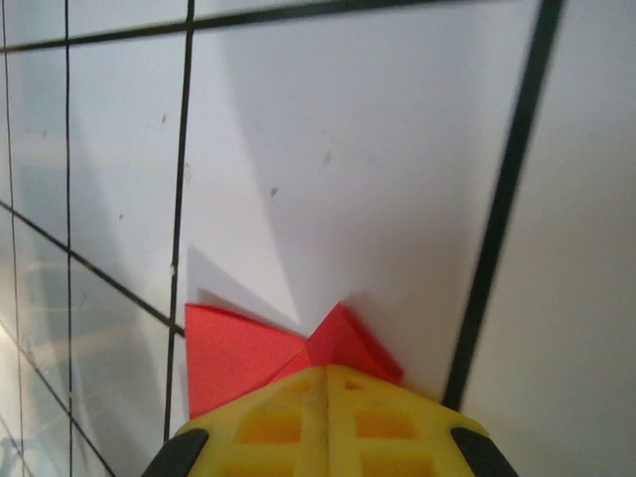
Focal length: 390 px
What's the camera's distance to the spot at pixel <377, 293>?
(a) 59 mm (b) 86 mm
b
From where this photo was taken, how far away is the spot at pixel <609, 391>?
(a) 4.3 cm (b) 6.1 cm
b
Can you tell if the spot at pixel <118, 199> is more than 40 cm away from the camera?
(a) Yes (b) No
b
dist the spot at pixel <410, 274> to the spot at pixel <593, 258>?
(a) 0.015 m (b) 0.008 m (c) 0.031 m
c
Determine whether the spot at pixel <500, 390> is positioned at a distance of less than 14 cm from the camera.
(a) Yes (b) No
a
